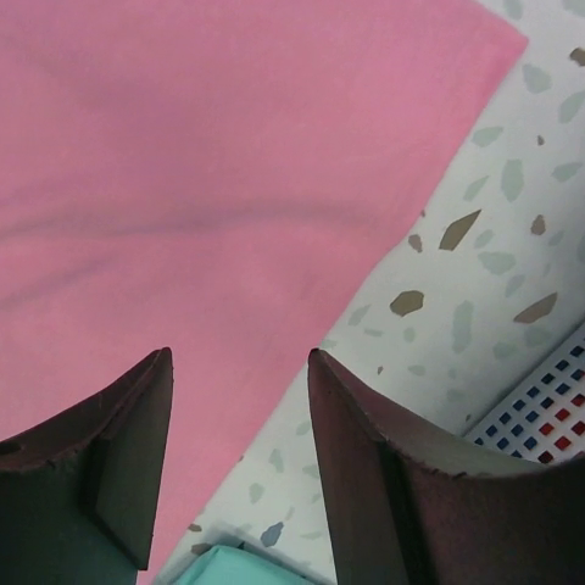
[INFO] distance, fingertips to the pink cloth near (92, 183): 11.6 cm
